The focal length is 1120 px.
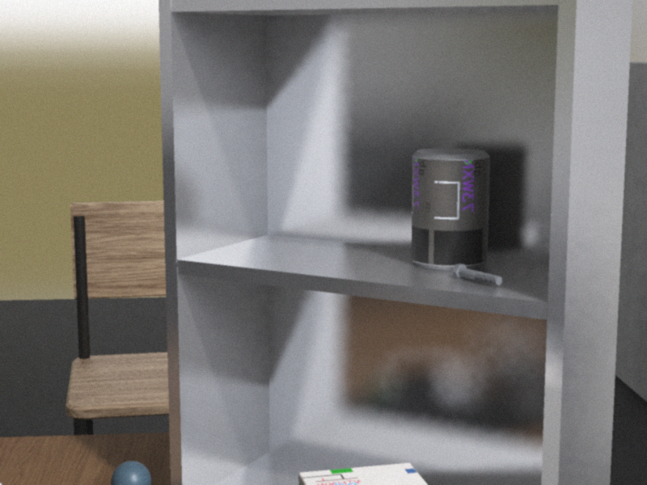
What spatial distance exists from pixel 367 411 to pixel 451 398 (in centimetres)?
10.4

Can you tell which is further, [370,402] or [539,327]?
[370,402]

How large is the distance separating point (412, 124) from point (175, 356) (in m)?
0.34

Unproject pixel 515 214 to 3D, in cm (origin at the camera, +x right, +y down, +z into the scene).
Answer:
(19.1, -2.8, 111.2)

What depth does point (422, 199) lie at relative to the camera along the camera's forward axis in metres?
1.06

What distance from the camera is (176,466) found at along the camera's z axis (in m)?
1.16

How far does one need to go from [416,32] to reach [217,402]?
1.455ft

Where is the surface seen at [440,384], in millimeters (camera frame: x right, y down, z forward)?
(124, 150, 1182)

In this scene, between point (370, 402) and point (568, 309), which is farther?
point (370, 402)

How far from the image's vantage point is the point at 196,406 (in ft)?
3.83

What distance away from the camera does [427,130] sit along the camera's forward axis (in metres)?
1.15

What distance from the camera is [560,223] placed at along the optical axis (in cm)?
91.4

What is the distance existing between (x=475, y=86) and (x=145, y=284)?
1813mm

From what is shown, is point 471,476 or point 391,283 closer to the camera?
point 391,283

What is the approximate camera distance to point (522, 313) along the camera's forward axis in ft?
3.10

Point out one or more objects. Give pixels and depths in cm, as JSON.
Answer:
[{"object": "can", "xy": [450, 208], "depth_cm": 105.0}]

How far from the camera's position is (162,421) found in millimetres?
3716

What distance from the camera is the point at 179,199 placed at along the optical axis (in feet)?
3.65
